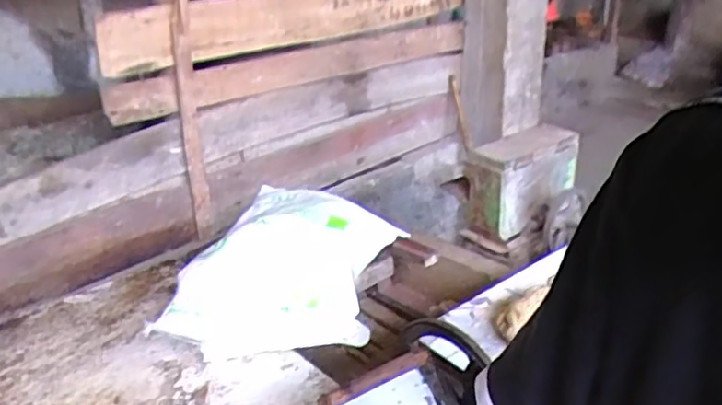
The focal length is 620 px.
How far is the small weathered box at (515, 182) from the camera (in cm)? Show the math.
Endpoints: (517, 132), (517, 235)
Real size: about 28.8 cm
Size in the image = 235 - 132 = 103 px
Depth = focal length * real size / size in the image = 620 * 28.8 / 103 = 173.4 cm
